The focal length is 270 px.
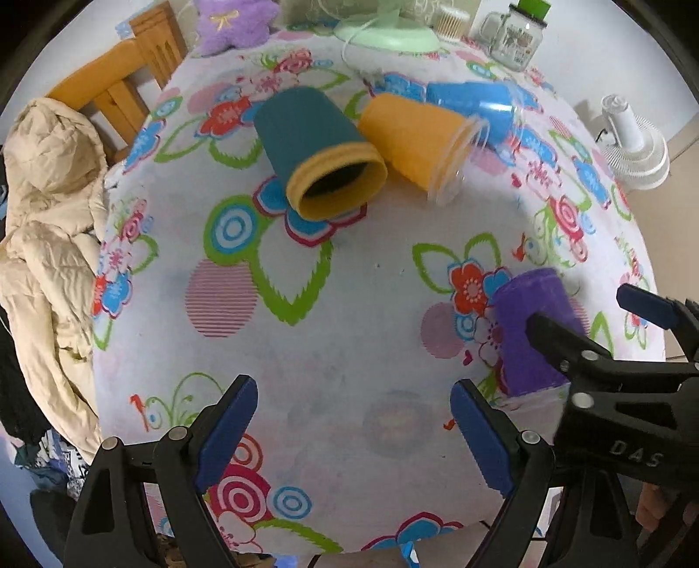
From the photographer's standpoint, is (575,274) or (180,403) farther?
(575,274)

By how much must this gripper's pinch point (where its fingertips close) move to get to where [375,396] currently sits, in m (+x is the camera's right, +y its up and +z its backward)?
(0.016, -0.024, -0.034)

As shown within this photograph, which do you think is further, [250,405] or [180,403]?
[180,403]

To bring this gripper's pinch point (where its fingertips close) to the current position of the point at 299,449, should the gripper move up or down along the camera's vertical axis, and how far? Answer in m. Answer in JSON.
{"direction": "down", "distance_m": 0.060}

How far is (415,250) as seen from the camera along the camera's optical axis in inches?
7.34

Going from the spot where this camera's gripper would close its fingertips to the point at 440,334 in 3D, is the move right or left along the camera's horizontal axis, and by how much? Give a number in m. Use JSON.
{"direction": "right", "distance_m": 0.060}

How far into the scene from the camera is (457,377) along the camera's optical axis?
169 millimetres

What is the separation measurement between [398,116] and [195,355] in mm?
216

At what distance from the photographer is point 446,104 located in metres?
0.17

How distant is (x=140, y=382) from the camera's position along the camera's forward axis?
154 millimetres

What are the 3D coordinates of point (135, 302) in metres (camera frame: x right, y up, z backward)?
(-0.175, 0.002, -0.166)

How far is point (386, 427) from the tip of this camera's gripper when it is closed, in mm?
59

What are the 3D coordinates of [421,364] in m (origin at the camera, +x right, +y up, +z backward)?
(0.046, -0.040, -0.170)

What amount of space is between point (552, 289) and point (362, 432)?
0.499 feet

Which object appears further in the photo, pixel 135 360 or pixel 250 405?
pixel 135 360

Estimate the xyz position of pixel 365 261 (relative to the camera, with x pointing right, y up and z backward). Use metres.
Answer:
(0.010, 0.029, -0.183)

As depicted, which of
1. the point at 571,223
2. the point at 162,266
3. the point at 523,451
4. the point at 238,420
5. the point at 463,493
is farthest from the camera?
the point at 571,223

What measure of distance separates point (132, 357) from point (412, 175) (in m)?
0.25

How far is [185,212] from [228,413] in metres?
0.18

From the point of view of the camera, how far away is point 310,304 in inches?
6.87

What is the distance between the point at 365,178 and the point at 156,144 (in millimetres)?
246

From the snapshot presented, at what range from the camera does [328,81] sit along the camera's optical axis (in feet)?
0.74

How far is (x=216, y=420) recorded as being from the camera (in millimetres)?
78

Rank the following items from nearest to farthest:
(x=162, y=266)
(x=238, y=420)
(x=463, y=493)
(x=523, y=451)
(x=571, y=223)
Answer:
1. (x=523, y=451)
2. (x=238, y=420)
3. (x=463, y=493)
4. (x=162, y=266)
5. (x=571, y=223)

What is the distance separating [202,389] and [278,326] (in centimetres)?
7.1

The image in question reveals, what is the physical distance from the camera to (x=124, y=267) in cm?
17.1

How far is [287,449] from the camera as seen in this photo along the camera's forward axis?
0.15m
